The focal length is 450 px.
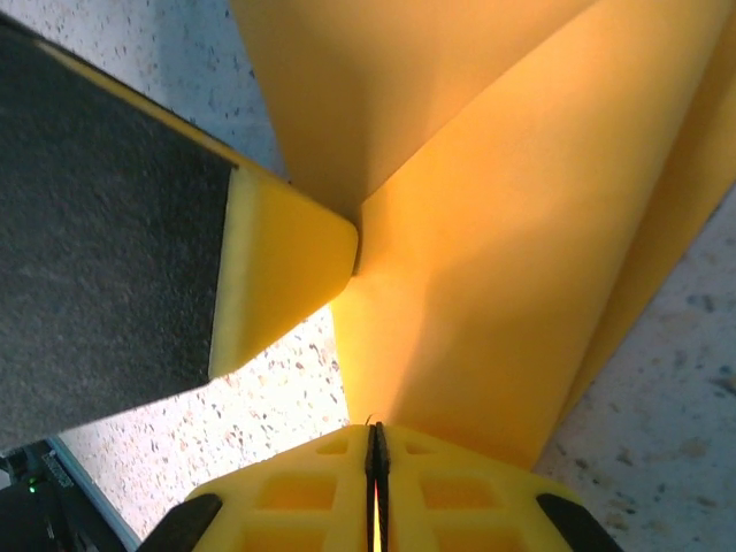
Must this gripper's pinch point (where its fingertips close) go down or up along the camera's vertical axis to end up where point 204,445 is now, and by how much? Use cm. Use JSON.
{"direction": "down", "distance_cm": 2.6}

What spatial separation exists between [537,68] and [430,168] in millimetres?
24

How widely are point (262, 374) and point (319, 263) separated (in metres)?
0.060

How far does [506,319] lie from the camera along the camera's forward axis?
0.077 m

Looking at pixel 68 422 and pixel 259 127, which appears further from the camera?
pixel 259 127

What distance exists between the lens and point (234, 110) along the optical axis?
12.0cm

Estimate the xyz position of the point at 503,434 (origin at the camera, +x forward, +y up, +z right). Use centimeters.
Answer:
(8.1, -2.8, 2.4)

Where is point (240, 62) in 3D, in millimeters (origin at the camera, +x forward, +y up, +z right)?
(115, 56, -33)

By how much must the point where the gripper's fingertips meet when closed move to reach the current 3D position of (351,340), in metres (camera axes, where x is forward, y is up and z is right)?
(0.010, 0.021, -0.006)

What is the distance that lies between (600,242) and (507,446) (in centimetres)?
4.0

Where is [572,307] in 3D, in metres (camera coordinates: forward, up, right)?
(0.070, -0.004, 0.032)

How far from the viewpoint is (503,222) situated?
74mm

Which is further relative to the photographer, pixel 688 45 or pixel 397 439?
pixel 397 439

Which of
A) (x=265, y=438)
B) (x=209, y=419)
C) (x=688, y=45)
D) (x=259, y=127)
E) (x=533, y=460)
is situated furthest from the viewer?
(x=209, y=419)

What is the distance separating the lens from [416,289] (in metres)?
0.088

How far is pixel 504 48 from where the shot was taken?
73mm

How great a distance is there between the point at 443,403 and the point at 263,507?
0.039 meters

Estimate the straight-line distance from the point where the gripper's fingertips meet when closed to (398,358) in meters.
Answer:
0.019

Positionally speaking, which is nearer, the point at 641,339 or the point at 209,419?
the point at 641,339

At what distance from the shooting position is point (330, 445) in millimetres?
80

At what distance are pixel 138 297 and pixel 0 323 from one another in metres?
0.017

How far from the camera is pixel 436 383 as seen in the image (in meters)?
0.088

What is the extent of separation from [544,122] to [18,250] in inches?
2.96

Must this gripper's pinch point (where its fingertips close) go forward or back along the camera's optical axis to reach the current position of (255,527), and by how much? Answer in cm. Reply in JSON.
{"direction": "back", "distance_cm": 3.6}

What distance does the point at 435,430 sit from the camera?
0.294 ft

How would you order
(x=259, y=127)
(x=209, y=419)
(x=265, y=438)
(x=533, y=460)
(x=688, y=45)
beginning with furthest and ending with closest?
(x=209, y=419) > (x=265, y=438) > (x=259, y=127) > (x=533, y=460) > (x=688, y=45)

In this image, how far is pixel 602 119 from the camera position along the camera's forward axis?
64 mm
